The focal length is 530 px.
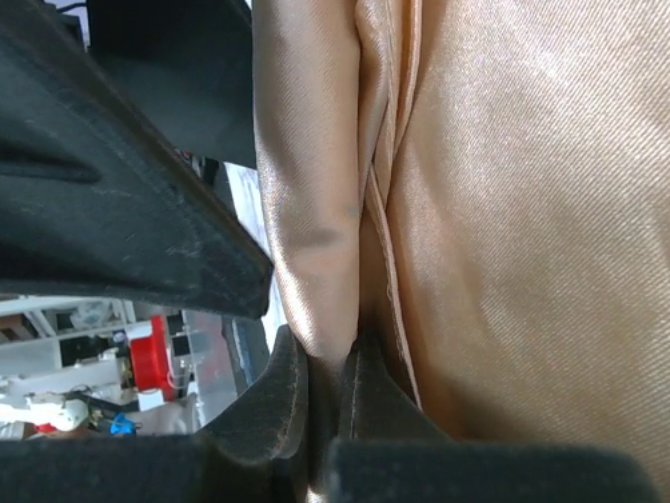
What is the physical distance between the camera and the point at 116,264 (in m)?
0.09

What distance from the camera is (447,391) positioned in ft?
0.36

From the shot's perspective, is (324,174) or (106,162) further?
(324,174)

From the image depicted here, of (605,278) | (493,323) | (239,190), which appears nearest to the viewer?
(605,278)

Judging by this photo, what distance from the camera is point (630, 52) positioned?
6.3 cm

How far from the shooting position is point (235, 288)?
3.70 inches

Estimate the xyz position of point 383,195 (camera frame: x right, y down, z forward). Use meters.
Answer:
(0.011, -0.013, 0.120)

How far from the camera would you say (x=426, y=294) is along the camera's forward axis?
0.11m

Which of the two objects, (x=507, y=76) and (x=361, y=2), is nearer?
(x=507, y=76)

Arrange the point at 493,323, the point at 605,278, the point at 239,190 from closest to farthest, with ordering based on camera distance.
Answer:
the point at 605,278
the point at 493,323
the point at 239,190

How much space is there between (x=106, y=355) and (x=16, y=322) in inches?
54.86

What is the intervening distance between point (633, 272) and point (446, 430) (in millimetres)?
62

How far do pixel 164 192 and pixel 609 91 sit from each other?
0.07 metres

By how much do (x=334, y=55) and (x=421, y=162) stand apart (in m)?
0.03

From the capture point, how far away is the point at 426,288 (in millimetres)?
114

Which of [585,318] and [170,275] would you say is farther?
[170,275]

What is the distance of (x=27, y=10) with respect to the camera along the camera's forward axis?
0.08 meters

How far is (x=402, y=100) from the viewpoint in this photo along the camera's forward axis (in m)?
0.11

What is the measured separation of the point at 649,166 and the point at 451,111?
0.04 metres

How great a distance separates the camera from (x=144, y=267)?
0.09 m

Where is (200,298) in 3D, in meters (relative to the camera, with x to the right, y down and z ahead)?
(-0.024, 0.009, 0.096)

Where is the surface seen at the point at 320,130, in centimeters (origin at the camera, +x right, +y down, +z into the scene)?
(-0.3, -2.5, 10.9)
